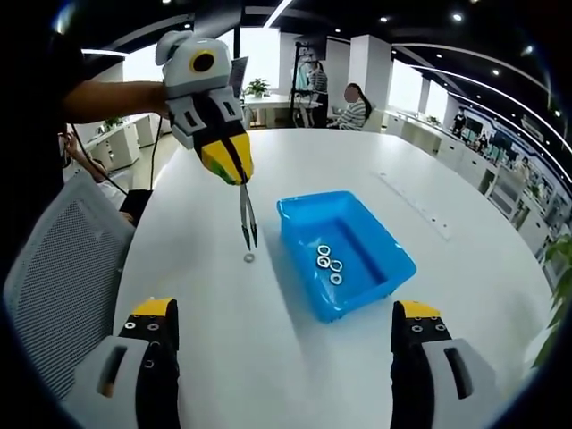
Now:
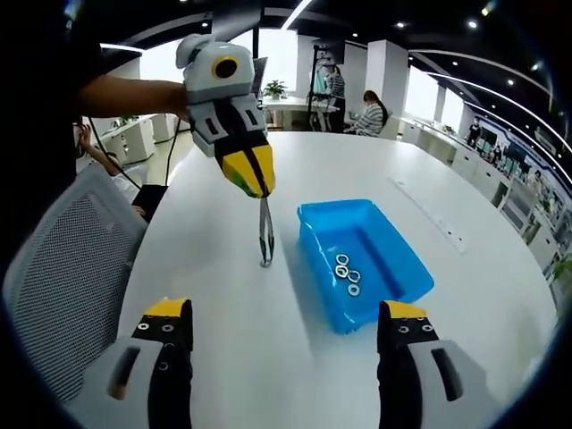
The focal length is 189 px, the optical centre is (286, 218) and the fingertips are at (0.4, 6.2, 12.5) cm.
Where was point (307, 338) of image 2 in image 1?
[293, 329]
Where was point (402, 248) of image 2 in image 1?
[383, 237]
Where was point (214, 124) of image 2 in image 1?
[192, 117]
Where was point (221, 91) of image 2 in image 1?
[199, 85]
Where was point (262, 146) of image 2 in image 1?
[239, 134]
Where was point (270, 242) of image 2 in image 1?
[253, 230]
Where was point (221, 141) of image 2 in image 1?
[199, 133]
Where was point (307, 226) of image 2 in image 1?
[288, 220]
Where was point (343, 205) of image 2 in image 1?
[323, 197]
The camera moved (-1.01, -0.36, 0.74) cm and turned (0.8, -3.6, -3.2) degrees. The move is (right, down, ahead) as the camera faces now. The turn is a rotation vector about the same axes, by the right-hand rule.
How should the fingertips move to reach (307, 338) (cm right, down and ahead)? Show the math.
In image 1: (293, 329)
Lens distortion: too large to triangulate
Depth ~ 16.6 cm
Right of the camera ~ 2.1 cm
Down from the camera ~ 12.3 cm
Offset = (right, down, depth) - fingertips = (2.1, 12.3, 16.6) - (0.4, 6.2, 12.5) = (1.7, 6.1, 4.1) cm
Between the fingers? no
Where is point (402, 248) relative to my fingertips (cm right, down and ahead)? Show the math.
In image 1: (383, 237)
Lens distortion: too large to triangulate
Depth ~ 20.8 cm
Right of the camera ~ 14.8 cm
Down from the camera ~ 3.9 cm
Offset = (right, down, depth) - fingertips = (14.8, 3.9, 20.8) - (0.4, 6.2, 12.5) = (14.4, -2.3, 8.3) cm
Between the fingers? no
